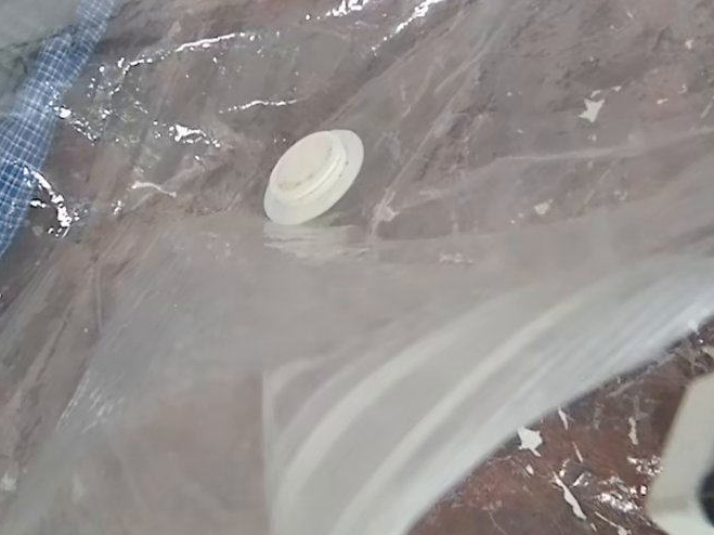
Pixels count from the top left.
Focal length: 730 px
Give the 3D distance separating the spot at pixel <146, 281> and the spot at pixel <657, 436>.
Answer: Approximately 23.9 cm.
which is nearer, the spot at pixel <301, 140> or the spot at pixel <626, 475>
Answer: I'd say the spot at pixel <626, 475>.
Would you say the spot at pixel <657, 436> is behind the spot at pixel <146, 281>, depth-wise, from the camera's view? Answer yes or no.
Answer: no
